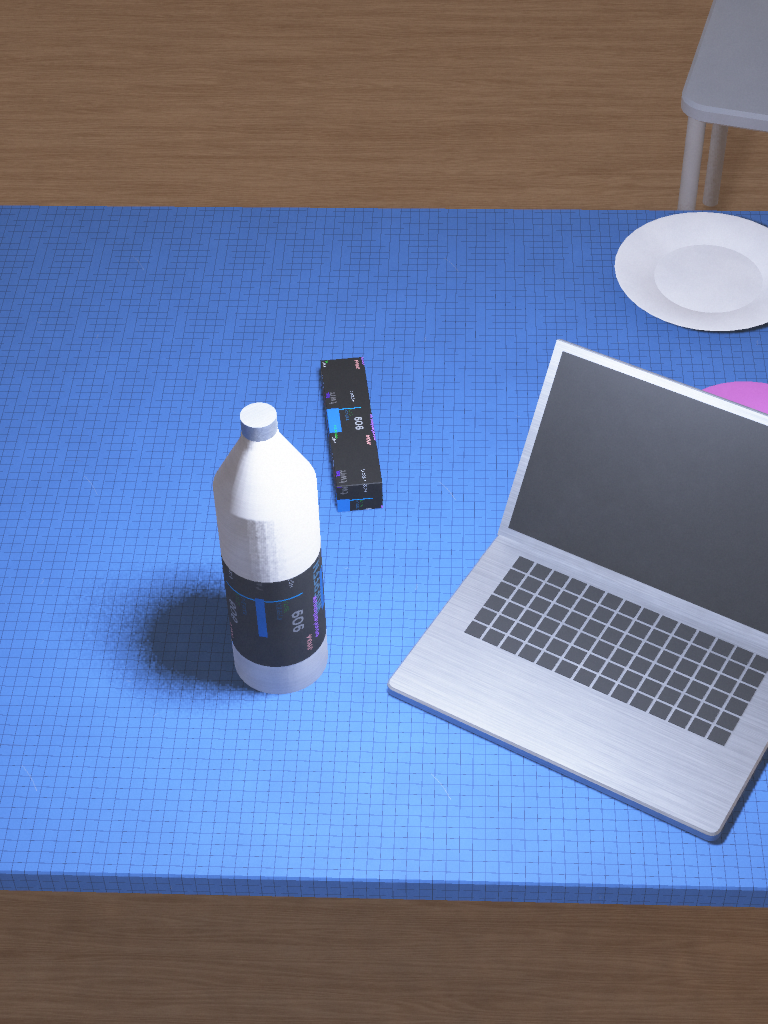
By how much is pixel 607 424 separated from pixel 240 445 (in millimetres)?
402

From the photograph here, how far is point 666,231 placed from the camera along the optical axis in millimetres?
2129

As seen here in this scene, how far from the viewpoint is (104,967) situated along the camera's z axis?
2264 mm

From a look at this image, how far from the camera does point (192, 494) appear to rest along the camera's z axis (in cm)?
186.3

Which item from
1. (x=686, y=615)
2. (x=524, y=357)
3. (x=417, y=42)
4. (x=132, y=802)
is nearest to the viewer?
(x=132, y=802)

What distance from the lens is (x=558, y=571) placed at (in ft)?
5.790

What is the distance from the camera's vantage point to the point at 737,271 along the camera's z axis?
82.22 inches

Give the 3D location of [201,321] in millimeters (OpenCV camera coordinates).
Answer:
(-205, -214, 2052)

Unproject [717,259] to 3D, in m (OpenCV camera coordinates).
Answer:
(0.384, -0.291, 2.104)

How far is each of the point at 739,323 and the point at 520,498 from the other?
39.4cm

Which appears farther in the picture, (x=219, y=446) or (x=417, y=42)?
(x=417, y=42)

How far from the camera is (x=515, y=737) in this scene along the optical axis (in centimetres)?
162.8

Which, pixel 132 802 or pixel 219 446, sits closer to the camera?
pixel 132 802

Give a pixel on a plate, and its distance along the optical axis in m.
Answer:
[698, 270], 2.091 m

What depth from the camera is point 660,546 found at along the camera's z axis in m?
1.728

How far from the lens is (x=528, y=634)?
5.608 ft

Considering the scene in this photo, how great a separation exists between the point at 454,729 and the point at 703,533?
29.9 centimetres

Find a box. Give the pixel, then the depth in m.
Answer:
(351, 435), 1.865 m

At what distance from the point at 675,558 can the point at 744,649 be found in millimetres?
107
